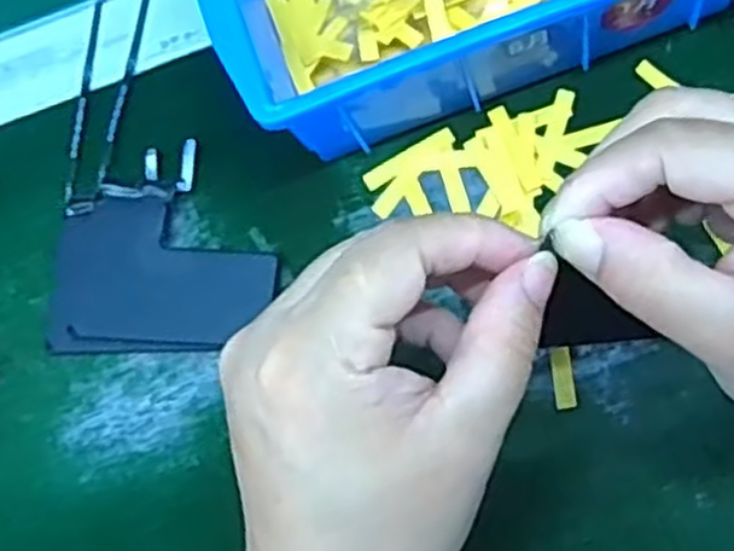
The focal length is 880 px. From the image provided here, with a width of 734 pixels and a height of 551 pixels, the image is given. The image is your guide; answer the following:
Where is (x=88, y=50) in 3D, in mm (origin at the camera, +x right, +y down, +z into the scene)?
(-114, -97, 407)

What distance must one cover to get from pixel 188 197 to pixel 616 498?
0.20 metres

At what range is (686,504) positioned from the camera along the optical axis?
30.5 cm

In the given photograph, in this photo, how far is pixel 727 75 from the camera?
33.5 cm

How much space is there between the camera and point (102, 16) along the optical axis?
0.41 metres

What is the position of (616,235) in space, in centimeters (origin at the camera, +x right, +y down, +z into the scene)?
(6.4, -1.0, 21.6)

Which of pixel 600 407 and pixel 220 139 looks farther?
pixel 220 139

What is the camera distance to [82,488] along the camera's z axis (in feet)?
1.17

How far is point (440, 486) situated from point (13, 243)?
24.4cm

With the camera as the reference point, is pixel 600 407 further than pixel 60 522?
No

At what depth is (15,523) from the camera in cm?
36.1

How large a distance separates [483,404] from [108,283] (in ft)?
0.67

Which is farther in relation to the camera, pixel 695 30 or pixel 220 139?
pixel 220 139

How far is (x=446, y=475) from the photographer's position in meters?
0.21

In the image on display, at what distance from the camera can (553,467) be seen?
31.7 cm

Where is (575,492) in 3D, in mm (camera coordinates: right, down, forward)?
(76, 79, 314)

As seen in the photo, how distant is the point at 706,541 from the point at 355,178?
0.19 metres

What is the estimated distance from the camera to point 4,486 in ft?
1.20

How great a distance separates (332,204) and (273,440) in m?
0.17

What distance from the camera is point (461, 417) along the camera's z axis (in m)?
0.21

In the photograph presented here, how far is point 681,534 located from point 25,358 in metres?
0.26
